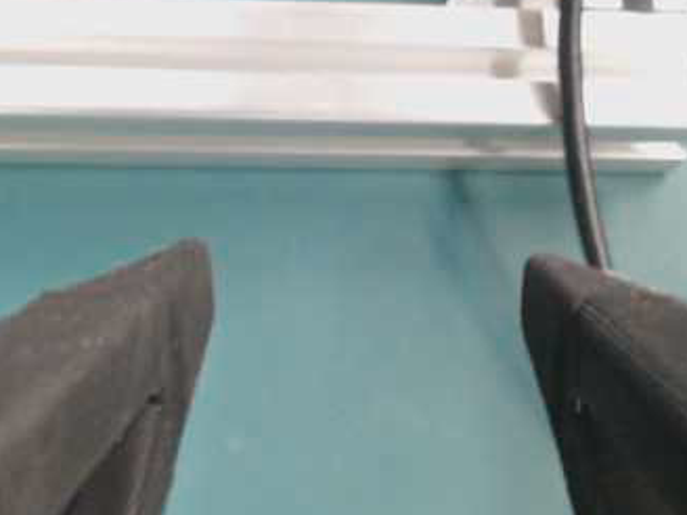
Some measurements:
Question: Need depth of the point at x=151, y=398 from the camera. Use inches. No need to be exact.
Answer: It's about 5in away.

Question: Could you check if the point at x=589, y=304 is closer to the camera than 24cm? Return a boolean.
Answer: True

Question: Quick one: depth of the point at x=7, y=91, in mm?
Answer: 284mm.

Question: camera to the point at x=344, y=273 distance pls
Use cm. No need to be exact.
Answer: I'd say 31cm.

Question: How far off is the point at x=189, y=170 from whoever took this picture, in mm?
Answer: Approximately 316mm.

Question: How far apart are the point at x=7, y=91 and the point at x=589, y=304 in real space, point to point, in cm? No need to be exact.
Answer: Around 18cm.

